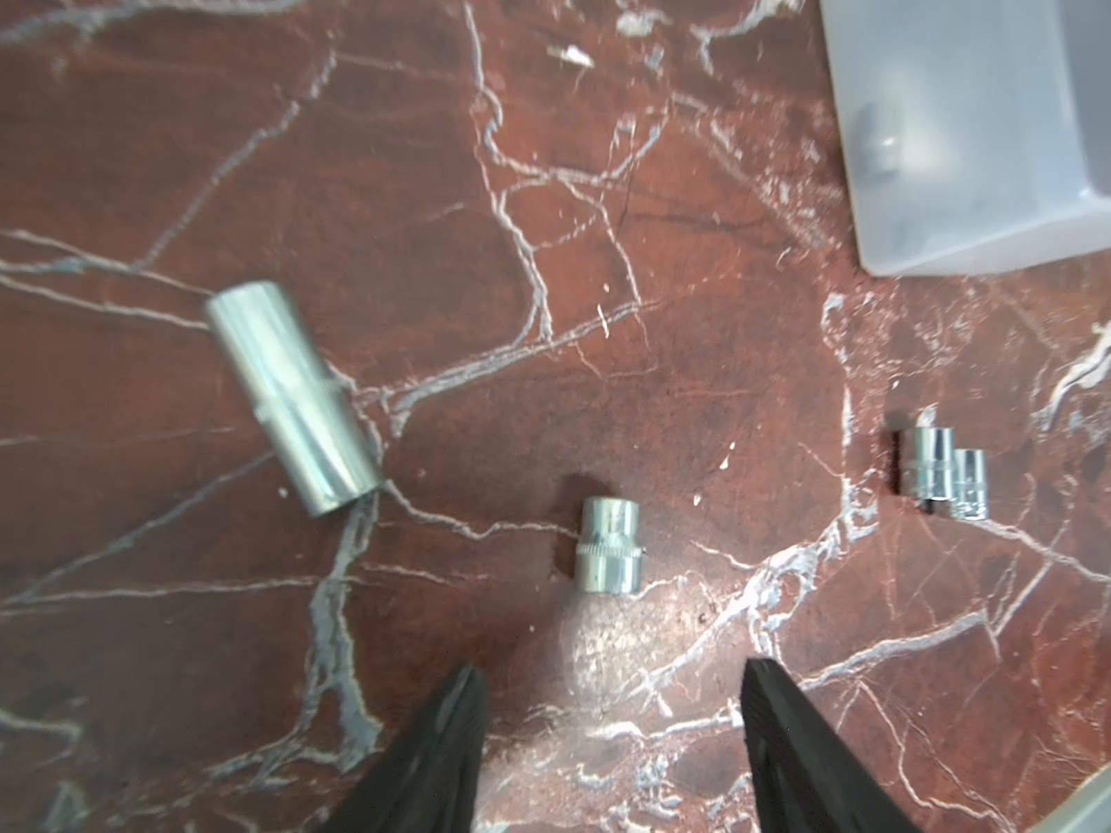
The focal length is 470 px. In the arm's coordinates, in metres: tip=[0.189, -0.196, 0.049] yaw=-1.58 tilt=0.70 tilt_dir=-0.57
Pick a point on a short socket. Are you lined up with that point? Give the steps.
Short socket: at (607, 545)
Going straight down, the gripper lands at: (556, 621)
Gap right in the image ~ 0.010 m
Gap up in the image ~ 0.021 m
Image right, in the arm's axes = (cos(yaw), sin(yaw)) = (cos(-1.58), sin(-1.58)) = (-0.009, -1.000)
Image up, in the arm's axes = (-sin(yaw), cos(yaw)) = (1.000, -0.009)
Move = gap right * image right + gap up * image up = 0.010 * (-0.009, -1.000) + 0.021 * (1.000, -0.009) = (0.021, -0.010) m
Goal = tip + move = (0.189, -0.196) + (0.021, -0.010) = (0.210, -0.206) m
Length of the move = sqrt(0.021**2 + (-0.010)**2) = 0.023 m
Lined up (within 0.02 m)? 0.023 >= 0.02, so no
